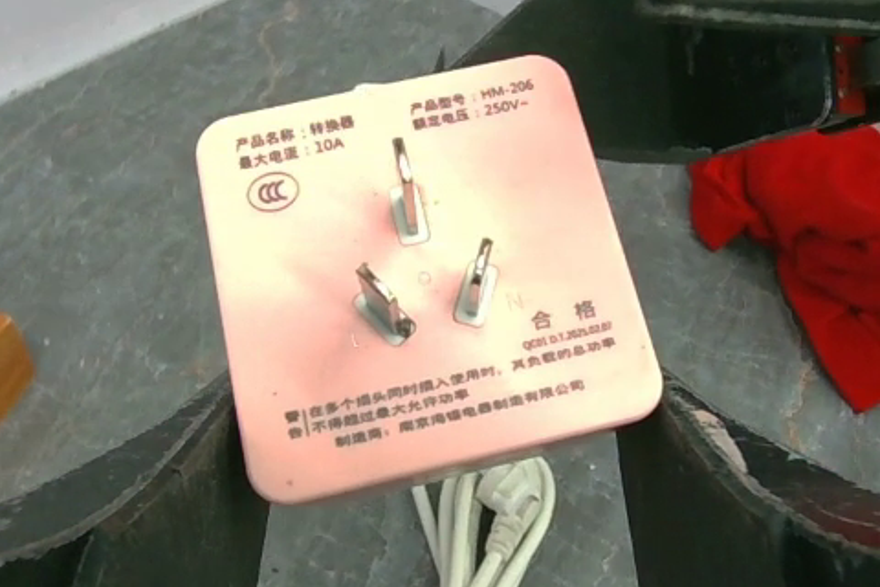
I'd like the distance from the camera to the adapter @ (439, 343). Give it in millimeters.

Estimated at 112 millimeters.

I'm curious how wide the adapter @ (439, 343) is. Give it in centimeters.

That'd be about 5.9 centimeters.

